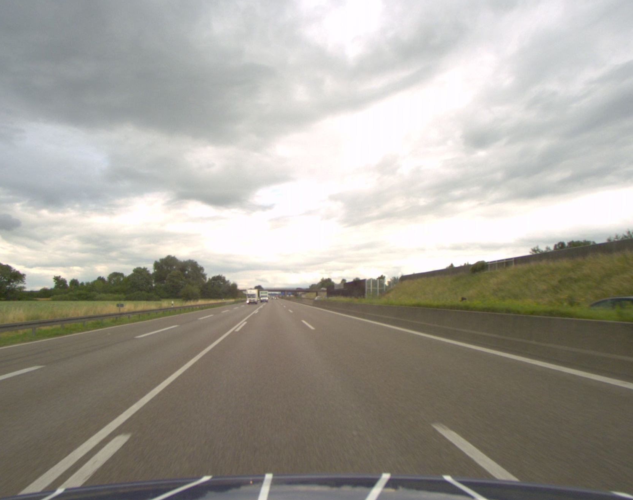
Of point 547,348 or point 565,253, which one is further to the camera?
point 565,253

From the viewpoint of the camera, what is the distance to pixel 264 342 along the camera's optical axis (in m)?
11.9

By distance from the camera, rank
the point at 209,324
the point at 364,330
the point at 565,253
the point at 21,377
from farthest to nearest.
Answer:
the point at 565,253
the point at 209,324
the point at 364,330
the point at 21,377

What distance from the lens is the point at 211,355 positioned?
9.39 metres

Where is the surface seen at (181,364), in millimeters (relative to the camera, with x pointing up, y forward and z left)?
(-2855, 8041, 3427)

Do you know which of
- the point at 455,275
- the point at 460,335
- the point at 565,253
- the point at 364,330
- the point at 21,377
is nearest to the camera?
the point at 21,377

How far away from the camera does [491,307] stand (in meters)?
11.5

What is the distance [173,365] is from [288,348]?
363 cm

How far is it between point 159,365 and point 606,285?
43014 millimetres

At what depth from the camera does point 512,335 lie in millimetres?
9591

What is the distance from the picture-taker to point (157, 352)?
9965 millimetres

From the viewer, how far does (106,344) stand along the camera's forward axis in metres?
11.6

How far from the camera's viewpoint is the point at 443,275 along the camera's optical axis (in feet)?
268

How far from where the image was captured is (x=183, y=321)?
22.5 meters

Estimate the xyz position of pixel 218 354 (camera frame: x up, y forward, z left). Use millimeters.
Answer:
(-3029, 9493, 2889)

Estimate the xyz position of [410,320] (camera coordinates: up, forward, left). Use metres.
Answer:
(-3.24, 16.16, -4.11)

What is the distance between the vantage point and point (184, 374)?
6947 millimetres

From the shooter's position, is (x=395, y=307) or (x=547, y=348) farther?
(x=395, y=307)

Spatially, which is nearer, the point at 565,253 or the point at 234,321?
the point at 234,321

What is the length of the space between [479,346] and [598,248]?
149 ft

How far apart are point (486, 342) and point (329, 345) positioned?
4.46m

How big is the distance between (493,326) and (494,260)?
199 ft

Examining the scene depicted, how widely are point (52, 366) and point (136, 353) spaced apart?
2.26 metres
